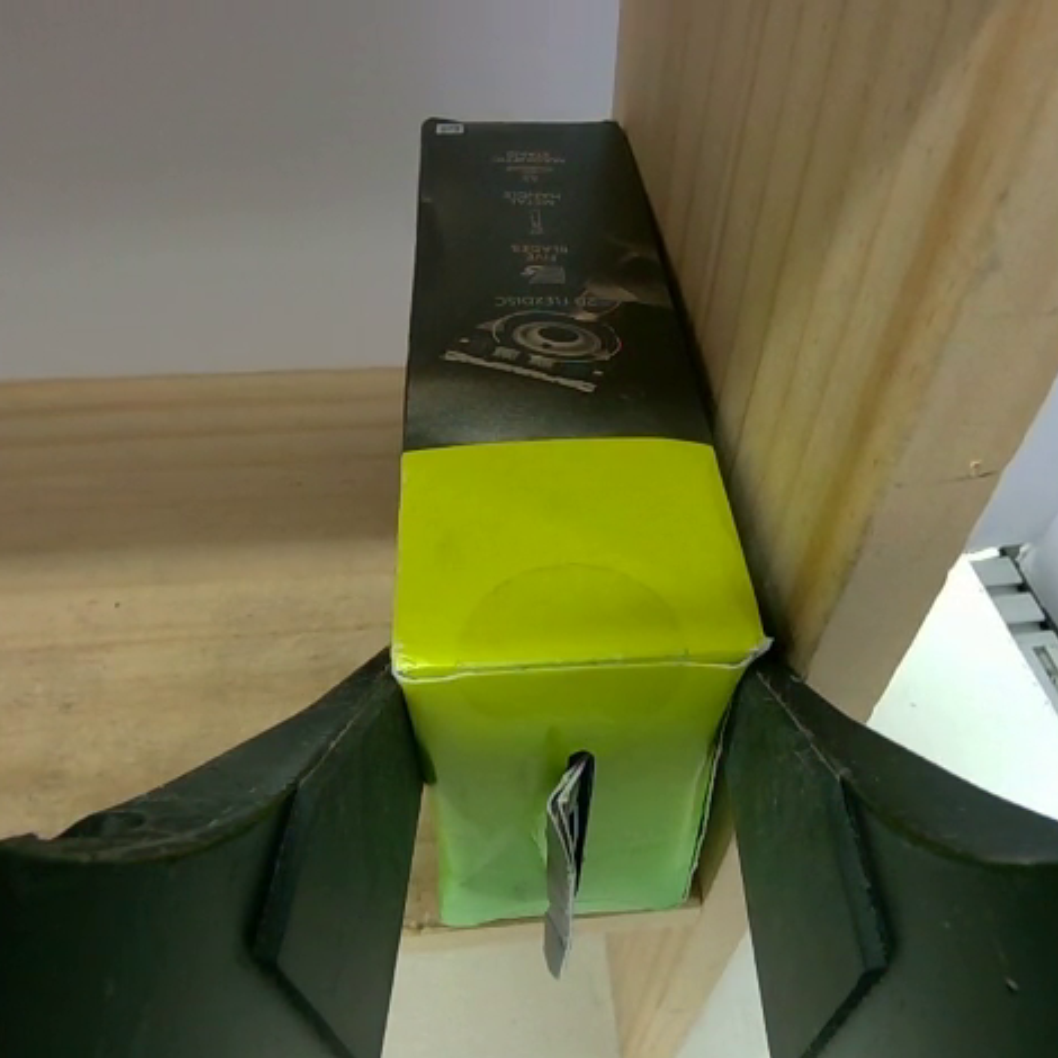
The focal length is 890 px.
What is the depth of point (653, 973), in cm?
27.4
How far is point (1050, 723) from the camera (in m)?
0.48
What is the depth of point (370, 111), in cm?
30.9
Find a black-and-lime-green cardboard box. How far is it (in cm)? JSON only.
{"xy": [575, 613], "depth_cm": 12.7}
